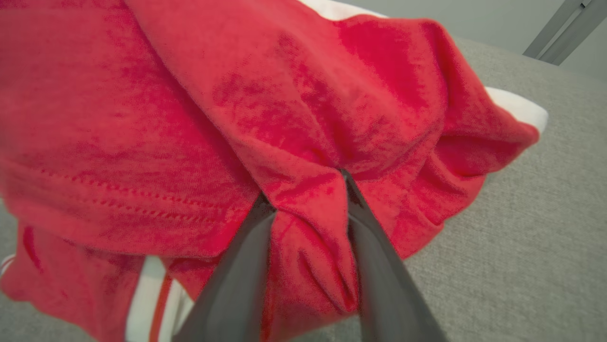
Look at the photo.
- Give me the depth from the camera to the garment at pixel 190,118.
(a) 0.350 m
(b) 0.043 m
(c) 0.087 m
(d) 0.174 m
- (c)
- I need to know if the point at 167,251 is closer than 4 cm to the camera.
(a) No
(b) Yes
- (a)
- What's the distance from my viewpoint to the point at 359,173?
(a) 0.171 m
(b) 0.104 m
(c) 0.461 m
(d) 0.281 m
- (b)
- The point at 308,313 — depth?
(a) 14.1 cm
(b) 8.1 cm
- (b)
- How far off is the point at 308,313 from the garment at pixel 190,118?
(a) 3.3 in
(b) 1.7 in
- (a)
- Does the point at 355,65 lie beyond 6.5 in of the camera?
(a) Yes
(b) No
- (b)
